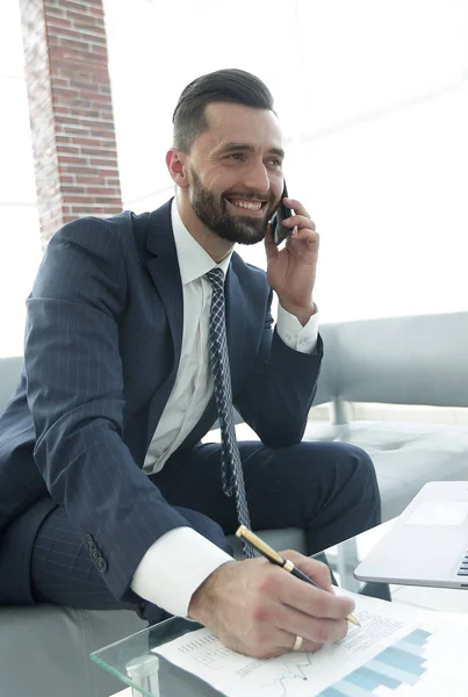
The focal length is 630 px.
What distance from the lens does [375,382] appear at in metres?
2.65

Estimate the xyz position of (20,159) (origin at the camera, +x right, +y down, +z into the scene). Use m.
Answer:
(-2.69, -2.38, 7.92)

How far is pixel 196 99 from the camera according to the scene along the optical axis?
1.47m

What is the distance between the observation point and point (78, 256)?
1.20 meters

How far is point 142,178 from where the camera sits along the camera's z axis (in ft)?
25.7

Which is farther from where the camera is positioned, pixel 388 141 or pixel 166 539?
pixel 388 141

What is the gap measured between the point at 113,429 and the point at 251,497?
0.60 meters

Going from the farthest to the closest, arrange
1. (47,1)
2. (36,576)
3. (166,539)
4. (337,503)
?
(47,1) > (337,503) > (36,576) > (166,539)

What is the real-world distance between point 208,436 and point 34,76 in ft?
9.93

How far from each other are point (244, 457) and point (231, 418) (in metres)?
0.24

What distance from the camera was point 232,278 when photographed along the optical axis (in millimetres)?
1562

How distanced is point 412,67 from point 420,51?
123 millimetres

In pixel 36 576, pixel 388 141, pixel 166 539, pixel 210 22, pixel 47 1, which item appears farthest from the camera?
pixel 210 22

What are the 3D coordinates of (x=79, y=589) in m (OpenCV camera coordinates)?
(-0.27, 0.42, 1.09)

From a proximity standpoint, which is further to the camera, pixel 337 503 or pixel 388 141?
pixel 388 141

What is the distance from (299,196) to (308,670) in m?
5.29

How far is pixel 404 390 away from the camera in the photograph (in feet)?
8.46

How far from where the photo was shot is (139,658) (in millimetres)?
750

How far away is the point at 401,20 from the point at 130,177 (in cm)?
433

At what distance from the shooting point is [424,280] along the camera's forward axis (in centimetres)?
468

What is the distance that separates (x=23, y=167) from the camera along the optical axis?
8023mm

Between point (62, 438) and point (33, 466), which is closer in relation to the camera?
point (62, 438)

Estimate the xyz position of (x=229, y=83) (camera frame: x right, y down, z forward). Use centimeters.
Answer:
(-1, -60, 143)
